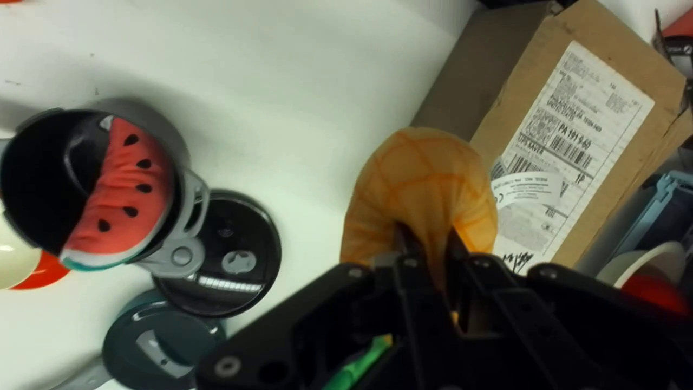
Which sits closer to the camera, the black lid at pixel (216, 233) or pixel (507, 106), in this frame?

Pixel (507, 106) is nearer.

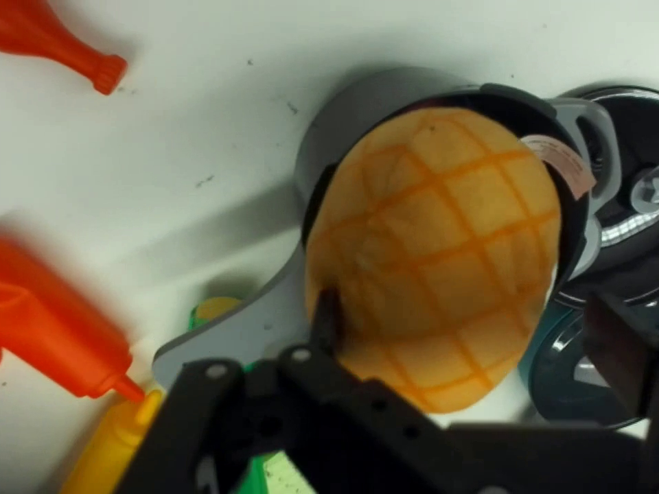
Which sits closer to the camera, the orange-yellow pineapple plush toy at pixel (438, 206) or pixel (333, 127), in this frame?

The orange-yellow pineapple plush toy at pixel (438, 206) is nearer.

